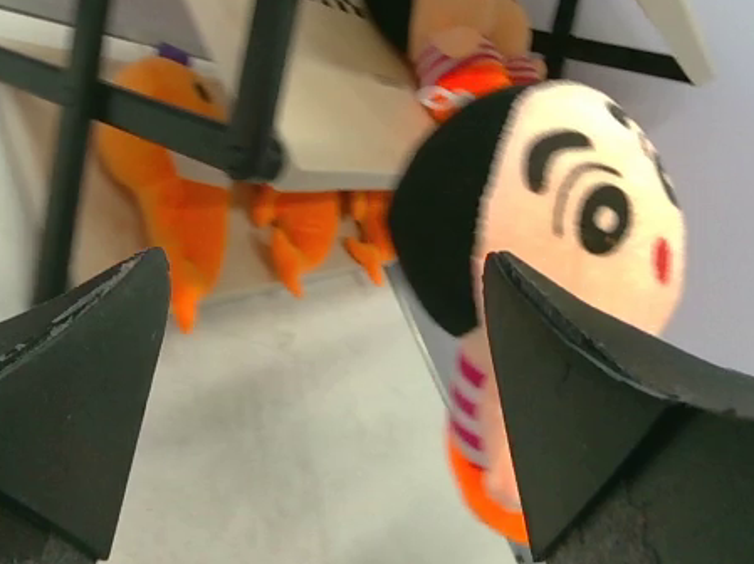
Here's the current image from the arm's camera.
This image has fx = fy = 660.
Question: Of the gripper's right or left sides in the wrist camera view, which one has the toy near (543, 175)?
A. left
B. right
Answer: B

Question: Does the bottom board near (109, 234) appear somewhere other than left of the photo's centre?
A. no
B. yes
Answer: A

